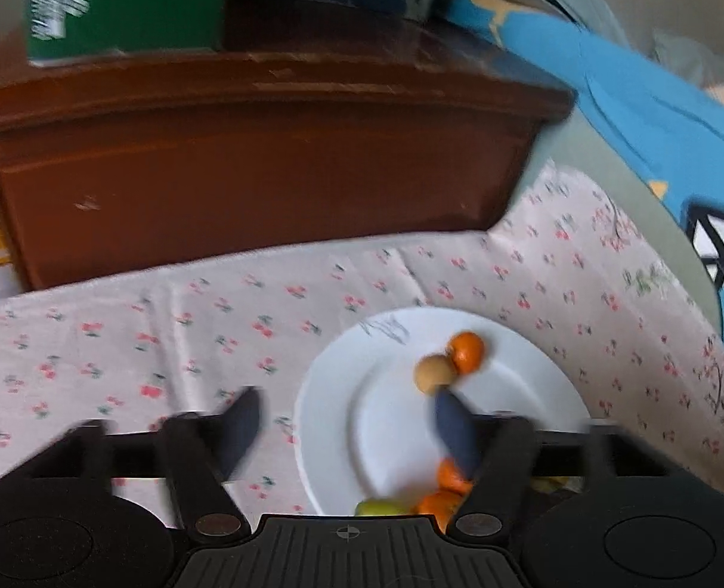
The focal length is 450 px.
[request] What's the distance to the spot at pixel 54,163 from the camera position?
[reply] It's roughly 21.9 cm from the lens.
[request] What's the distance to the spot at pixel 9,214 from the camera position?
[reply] It's roughly 22.8 cm from the lens.
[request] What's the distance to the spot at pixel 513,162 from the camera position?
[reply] It's roughly 39.1 cm from the lens.
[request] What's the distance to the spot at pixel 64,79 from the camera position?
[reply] It's roughly 17.7 cm from the lens.
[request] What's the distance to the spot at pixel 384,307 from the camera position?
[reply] It's roughly 33.8 cm from the lens.
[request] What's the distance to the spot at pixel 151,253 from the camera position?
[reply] It's roughly 30.2 cm from the lens.
